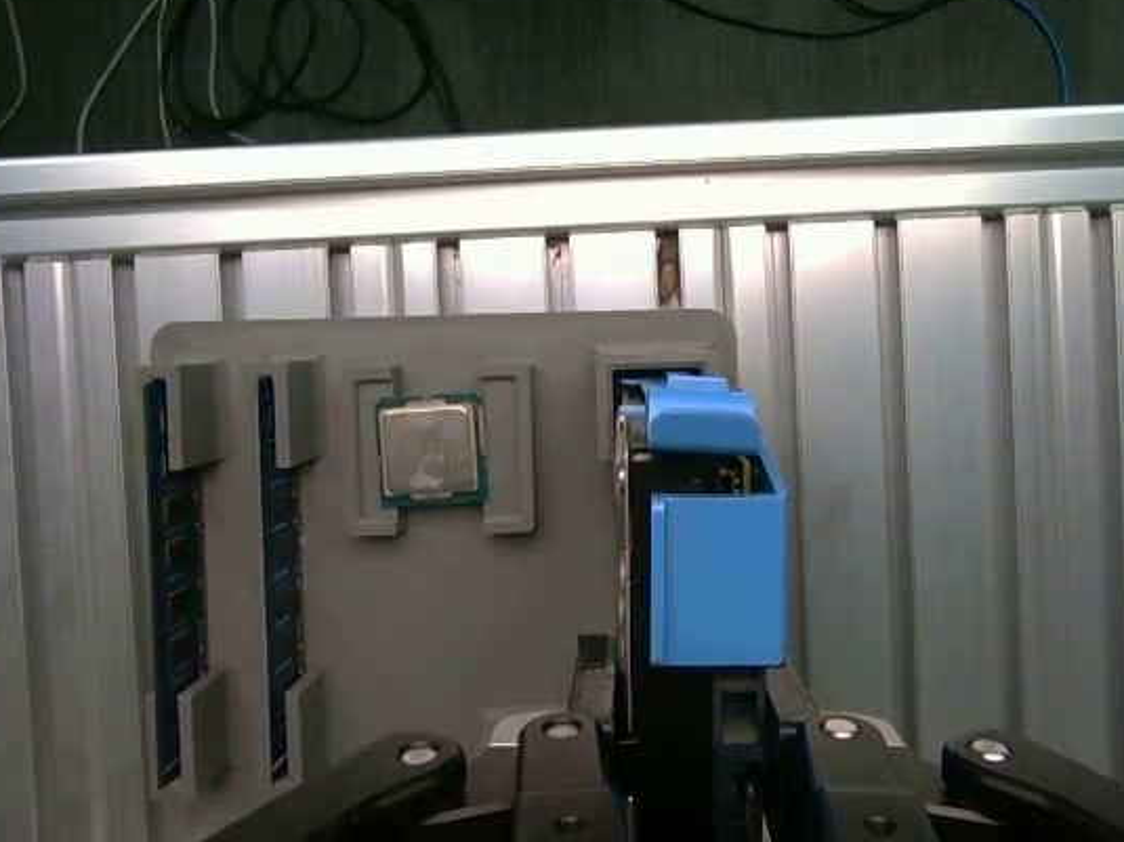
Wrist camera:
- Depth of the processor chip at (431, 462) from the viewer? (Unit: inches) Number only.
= 11.1
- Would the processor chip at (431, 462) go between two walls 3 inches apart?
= Yep.
